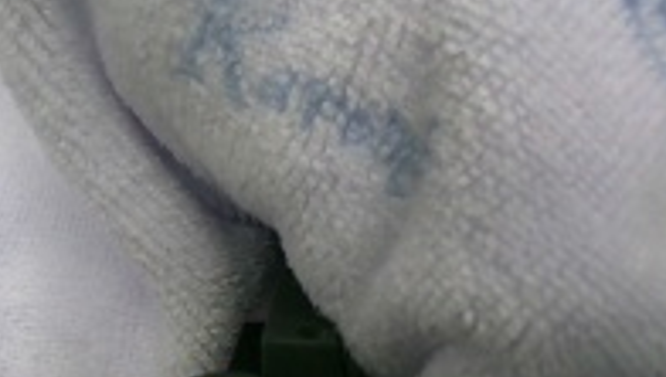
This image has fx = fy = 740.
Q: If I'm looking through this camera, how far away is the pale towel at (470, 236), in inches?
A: 2.6 in
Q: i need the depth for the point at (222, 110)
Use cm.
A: 7.8 cm
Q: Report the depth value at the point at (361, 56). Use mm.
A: 73 mm
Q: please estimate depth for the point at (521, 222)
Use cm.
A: 6.6 cm
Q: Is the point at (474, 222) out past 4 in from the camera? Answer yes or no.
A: No
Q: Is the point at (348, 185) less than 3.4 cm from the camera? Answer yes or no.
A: No
